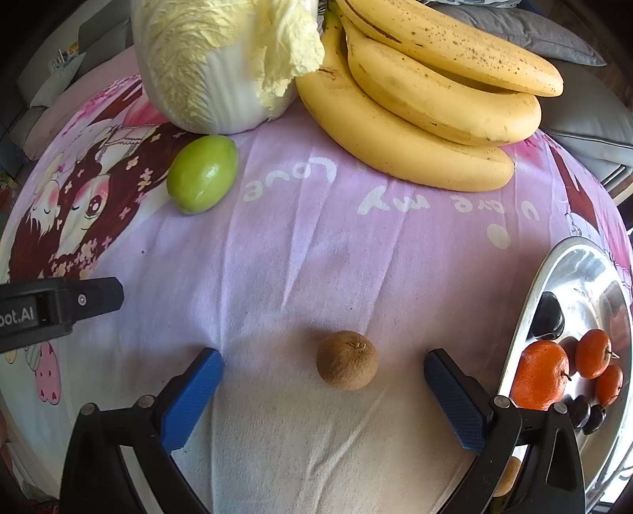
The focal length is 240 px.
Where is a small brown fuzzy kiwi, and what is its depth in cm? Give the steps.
Location: (346, 358)
Endpoints: (316, 360), (377, 360)
Apparent span = 377 − 316 = 61 px
True span ≈ 2.4 cm
Distance from the camera = focal length × true span ÷ apparent span = 240 × 2.4 ÷ 61 = 9.4 cm
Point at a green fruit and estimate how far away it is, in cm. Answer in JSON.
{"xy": [203, 170], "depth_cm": 10.5}
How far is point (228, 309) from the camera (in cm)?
10.9
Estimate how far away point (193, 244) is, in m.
0.12
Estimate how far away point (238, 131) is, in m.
0.14
